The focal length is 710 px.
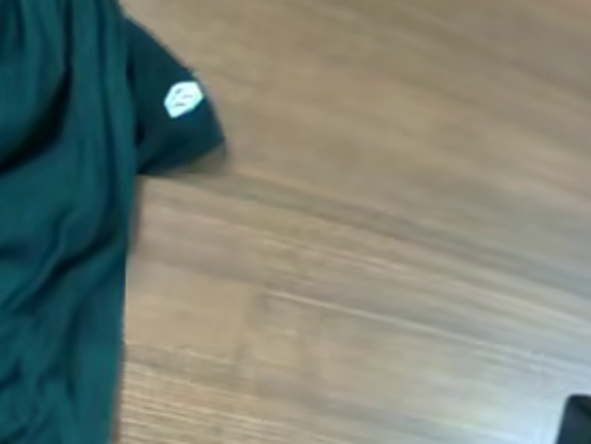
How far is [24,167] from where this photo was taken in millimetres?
291

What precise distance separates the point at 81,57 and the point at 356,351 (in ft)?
0.668

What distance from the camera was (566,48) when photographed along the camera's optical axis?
477mm

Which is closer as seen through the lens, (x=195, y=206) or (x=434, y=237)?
(x=195, y=206)

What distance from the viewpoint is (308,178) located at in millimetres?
392

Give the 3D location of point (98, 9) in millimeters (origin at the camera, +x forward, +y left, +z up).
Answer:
(342, 99, 106)

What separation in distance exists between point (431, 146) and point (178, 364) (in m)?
0.197

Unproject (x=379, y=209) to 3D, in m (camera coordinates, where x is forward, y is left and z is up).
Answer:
(0.402, -0.047, 0.008)

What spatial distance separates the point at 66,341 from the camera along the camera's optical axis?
0.309 meters

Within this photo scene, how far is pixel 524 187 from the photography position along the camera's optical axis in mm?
437

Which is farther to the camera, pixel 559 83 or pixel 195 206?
pixel 559 83

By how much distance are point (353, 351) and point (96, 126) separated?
0.575ft

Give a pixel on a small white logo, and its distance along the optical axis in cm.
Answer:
(189, 98), 35.9 cm

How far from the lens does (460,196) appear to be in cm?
42.1

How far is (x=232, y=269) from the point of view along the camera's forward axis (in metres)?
0.365

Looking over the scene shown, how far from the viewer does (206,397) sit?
34.5 centimetres

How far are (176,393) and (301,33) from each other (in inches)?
8.52

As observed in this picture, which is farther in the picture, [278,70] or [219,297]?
[278,70]
